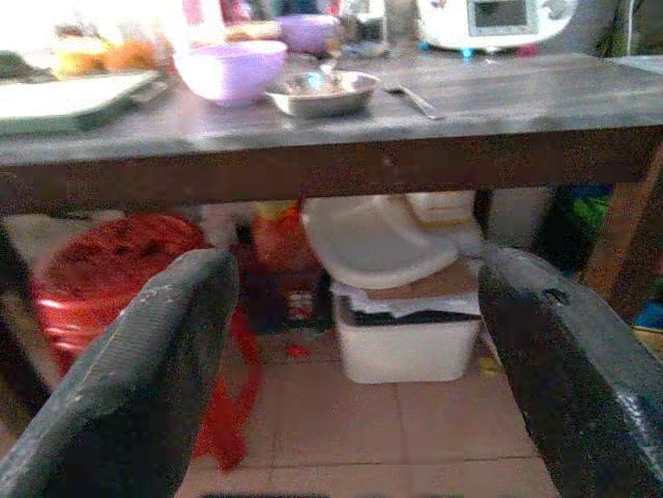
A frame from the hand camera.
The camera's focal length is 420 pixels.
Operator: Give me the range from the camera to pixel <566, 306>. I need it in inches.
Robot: 2.8 in
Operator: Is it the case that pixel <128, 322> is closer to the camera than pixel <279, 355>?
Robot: Yes
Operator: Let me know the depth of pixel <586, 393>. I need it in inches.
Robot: 2.4 in
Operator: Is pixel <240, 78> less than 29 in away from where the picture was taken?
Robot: Yes
